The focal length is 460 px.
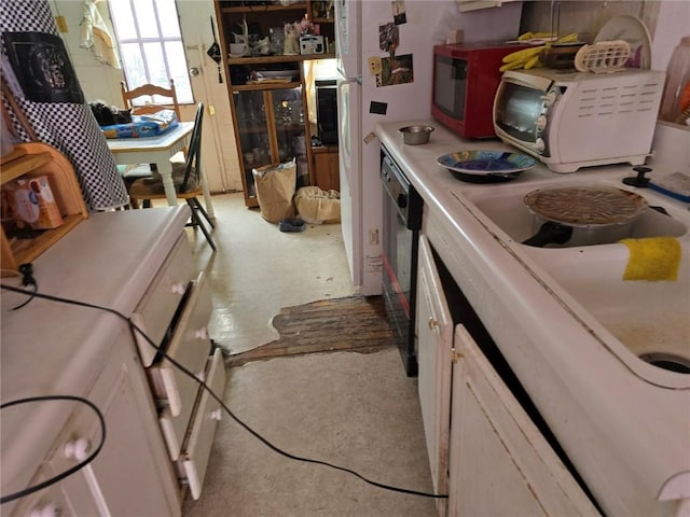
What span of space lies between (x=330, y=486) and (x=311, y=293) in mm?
1245

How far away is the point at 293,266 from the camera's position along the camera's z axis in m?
2.91

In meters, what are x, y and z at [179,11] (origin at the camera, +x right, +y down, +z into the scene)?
(-1.36, -2.03, 3.74)

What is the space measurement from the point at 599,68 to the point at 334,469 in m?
1.46

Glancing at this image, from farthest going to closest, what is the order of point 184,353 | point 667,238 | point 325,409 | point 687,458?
1. point 325,409
2. point 184,353
3. point 667,238
4. point 687,458

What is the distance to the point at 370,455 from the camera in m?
1.58

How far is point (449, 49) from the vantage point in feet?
5.80

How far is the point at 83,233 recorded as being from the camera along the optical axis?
123 centimetres

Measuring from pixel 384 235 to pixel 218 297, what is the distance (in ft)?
3.43

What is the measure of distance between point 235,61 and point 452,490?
3323mm

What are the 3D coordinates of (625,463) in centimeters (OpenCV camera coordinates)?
(28, 21, 46)

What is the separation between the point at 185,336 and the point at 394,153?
97cm

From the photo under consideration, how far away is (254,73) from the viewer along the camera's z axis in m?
3.60

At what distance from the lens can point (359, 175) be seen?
2.25 m

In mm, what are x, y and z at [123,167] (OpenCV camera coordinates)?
(-1625, -668, 3338)

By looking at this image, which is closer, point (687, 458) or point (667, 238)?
point (687, 458)

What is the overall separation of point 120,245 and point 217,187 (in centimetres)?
327

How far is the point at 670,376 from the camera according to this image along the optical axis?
0.52 meters

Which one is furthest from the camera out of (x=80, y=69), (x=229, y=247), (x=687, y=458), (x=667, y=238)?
(x=80, y=69)

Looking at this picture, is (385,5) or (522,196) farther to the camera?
(385,5)

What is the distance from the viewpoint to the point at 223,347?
217cm

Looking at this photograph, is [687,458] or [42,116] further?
[42,116]

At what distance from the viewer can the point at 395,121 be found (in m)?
2.13
